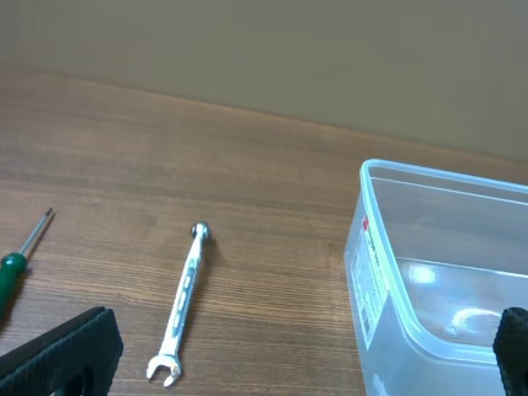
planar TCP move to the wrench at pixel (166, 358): left: 0.089 meters, down: 0.133 meters
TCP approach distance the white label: 0.143 meters
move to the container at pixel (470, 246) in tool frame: right: 0.152 meters, down: 0.148 meters, forward: 0.246 meters
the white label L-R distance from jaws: right: 0.039 meters
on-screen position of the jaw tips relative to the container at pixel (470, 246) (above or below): below
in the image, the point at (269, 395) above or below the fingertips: below
